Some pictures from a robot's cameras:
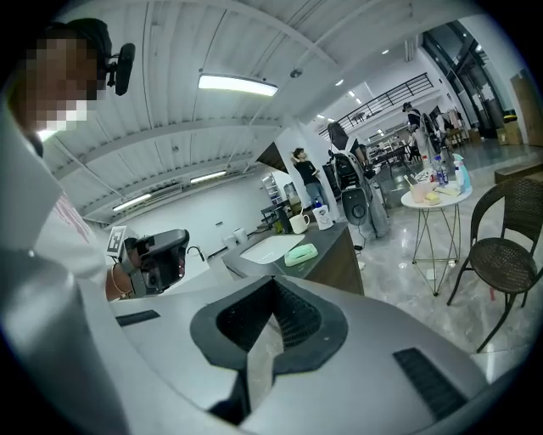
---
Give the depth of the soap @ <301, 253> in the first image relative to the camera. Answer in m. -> 0.46 metres
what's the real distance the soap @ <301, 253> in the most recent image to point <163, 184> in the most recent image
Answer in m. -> 4.69 metres
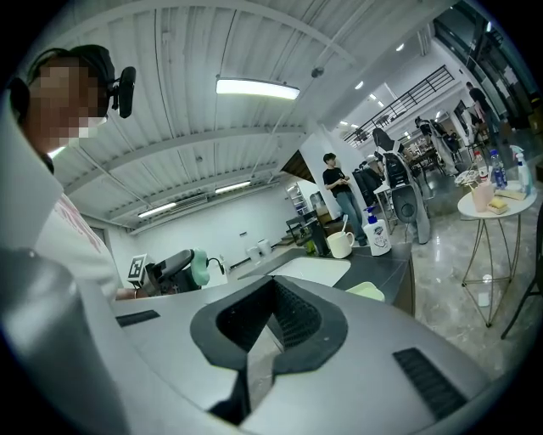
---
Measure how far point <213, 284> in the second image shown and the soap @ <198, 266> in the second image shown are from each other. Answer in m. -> 1.64 metres
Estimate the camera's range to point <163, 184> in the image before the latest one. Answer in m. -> 3.28 metres
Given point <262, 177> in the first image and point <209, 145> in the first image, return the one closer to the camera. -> point <209, 145> in the first image
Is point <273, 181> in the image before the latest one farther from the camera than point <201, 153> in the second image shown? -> yep
